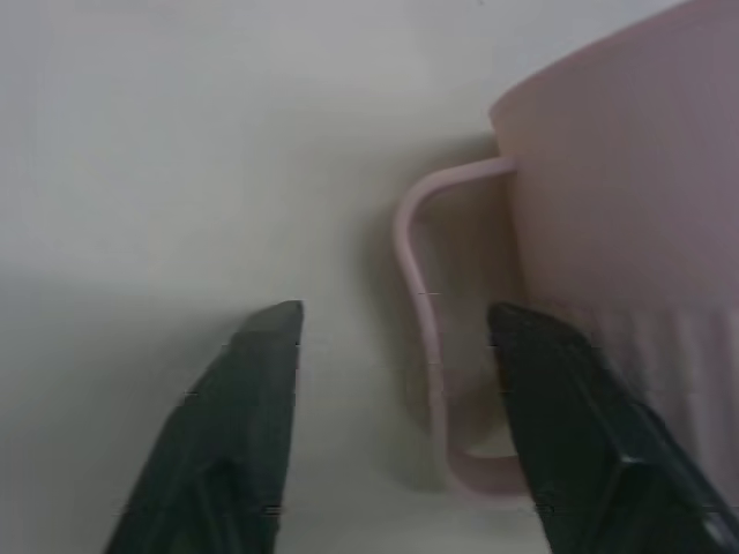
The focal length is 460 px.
Q1. the depth at the point at (378, 154)? In m, please. Number only.
A1. 0.110

Q2. I need to know if the point at (403, 98) is closer than 0.2 metres to the camera.
A2. yes

Q3. Does the point at (144, 256) appear closer to the camera than the point at (738, 263) in this picture?
A3. no

